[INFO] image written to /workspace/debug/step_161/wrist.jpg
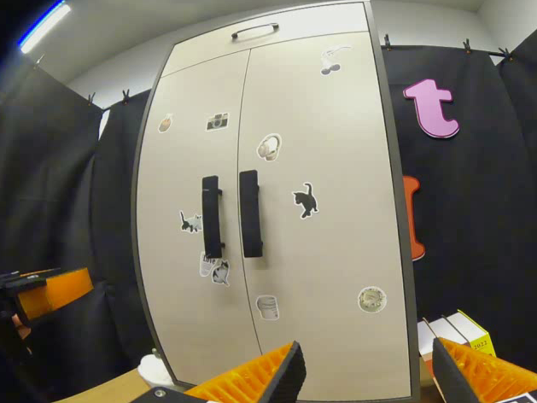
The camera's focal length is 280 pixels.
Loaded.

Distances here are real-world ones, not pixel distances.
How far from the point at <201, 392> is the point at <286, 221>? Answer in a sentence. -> The straight-line distance between the point at <286, 221> and the point at <201, 392> is 35.5 cm.
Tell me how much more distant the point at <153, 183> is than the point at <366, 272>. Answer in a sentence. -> The difference in camera distance, the point at <153, 183> minus the point at <366, 272>, is 15.8 cm.
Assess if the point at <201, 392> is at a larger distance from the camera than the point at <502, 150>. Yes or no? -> no
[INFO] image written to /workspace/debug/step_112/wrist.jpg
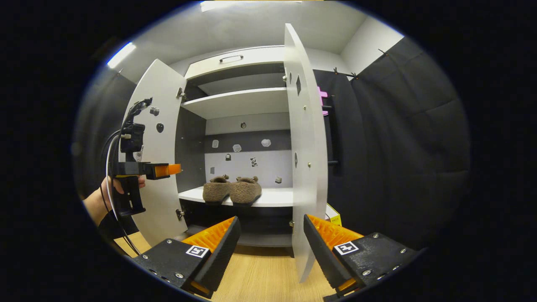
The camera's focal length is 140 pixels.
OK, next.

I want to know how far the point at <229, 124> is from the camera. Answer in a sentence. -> Measured from the camera, the point at <229, 124> is 74.8 cm away.
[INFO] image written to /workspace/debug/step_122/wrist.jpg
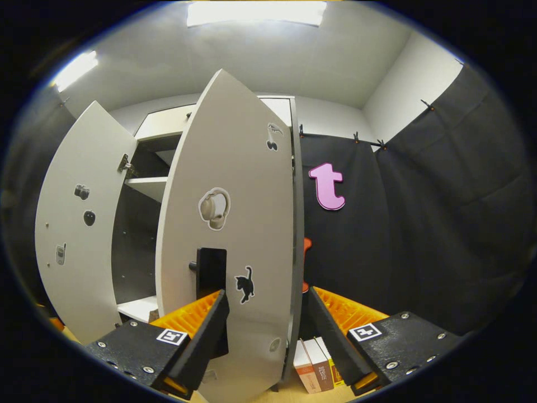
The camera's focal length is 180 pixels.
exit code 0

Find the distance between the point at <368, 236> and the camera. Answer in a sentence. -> The z-distance from the camera to the point at <368, 236> is 73.2 cm.
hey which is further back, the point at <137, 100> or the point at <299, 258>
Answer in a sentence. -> Of the point at <137, 100> and the point at <299, 258>, the one farther from the camera is the point at <137, 100>.
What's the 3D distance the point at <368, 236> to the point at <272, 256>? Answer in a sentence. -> The real-world distance between the point at <368, 236> and the point at <272, 256> is approximately 65.7 cm.
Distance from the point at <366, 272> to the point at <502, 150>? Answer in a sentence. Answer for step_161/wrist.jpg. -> The direct distance between the point at <502, 150> and the point at <366, 272> works out to 74.4 cm.
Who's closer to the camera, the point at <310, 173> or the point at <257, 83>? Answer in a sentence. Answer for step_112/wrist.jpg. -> Checking the point at <310, 173> against the point at <257, 83>, the one with less depth is the point at <310, 173>.
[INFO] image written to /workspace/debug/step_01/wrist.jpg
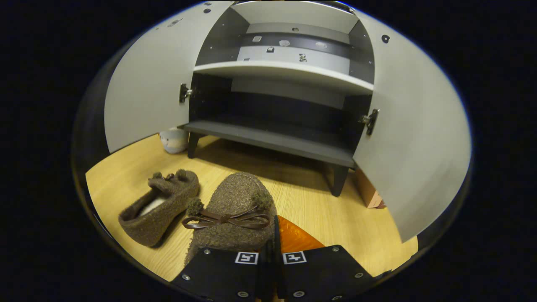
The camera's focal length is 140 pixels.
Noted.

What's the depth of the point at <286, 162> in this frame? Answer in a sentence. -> The camera is separated from the point at <286, 162> by 47.2 cm.
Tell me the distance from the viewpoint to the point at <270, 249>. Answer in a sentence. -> From the lens, the point at <270, 249> is about 8.3 cm away.
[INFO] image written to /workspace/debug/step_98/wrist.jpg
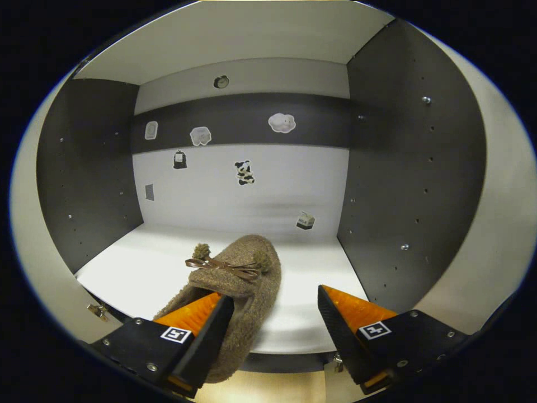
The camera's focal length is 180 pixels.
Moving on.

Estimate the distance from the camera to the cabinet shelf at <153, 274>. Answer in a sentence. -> The range from the camera to the cabinet shelf at <153, 274> is 23.1 cm.
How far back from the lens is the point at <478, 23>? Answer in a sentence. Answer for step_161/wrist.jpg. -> Seen from the camera, the point at <478, 23> lies at a depth of 107.6 cm.
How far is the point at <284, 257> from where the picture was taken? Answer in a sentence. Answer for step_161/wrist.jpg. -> Along the camera's viewing axis, the point at <284, 257> is 42.9 cm out.
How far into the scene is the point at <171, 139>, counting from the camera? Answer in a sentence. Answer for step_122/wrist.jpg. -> The distance from the camera to the point at <171, 139> is 46.2 cm.
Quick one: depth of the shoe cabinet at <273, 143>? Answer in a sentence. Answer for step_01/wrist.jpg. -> The camera sees the shoe cabinet at <273, 143> at a depth of 29.9 cm.
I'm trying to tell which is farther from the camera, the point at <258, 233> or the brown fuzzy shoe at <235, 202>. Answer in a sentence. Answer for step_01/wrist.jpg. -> Of the point at <258, 233> and the brown fuzzy shoe at <235, 202>, the more distant from the viewpoint is the brown fuzzy shoe at <235, 202>.
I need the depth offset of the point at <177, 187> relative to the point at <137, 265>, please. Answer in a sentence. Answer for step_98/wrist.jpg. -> The point at <177, 187> is more remote from the camera than the point at <137, 265> by 13.0 cm.
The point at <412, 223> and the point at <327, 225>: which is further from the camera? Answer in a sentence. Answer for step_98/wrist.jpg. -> Comparing how far the point at <412, 223> and the point at <327, 225> are from the camera, the farther is the point at <327, 225>.
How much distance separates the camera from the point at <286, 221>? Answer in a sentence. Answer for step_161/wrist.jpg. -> As far as I can tell, the point at <286, 221> is 43.4 cm from the camera.
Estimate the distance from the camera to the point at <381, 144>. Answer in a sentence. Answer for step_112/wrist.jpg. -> As far as I can tell, the point at <381, 144> is 63.0 cm from the camera.
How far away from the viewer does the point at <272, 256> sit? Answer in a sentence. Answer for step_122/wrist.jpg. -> The point at <272, 256> lies at roughly 27.8 cm from the camera.
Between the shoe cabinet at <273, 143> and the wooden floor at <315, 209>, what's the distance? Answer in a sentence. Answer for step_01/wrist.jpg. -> The real-world distance between the shoe cabinet at <273, 143> and the wooden floor at <315, 209> is approximately 20.5 cm.
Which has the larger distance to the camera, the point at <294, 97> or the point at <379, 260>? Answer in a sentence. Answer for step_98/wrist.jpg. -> Of the point at <294, 97> and the point at <379, 260>, the one farther from the camera is the point at <294, 97>.
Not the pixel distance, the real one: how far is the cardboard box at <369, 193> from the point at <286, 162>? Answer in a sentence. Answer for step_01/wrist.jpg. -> As the crow flies, the cardboard box at <369, 193> to the point at <286, 162> is 30.8 cm.
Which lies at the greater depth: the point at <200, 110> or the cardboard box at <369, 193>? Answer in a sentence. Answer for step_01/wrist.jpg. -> As for the point at <200, 110> and the cardboard box at <369, 193>, the farther away is the point at <200, 110>.
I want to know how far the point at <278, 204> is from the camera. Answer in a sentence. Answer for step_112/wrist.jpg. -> The range from the camera to the point at <278, 204> is 41.7 cm.
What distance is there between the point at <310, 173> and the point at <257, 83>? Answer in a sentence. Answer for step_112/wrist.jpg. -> The segment joining the point at <310, 173> and the point at <257, 83> has a length of 64.4 cm.
